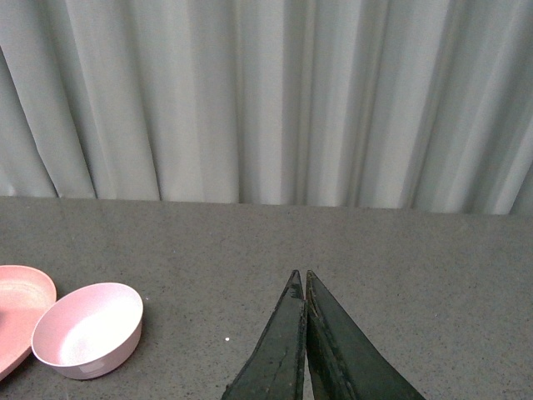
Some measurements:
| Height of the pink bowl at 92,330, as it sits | 44 mm. |
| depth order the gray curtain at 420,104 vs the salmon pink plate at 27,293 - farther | The gray curtain. |
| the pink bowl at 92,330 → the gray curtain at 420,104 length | 640 mm. |
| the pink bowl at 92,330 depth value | 426 mm. |
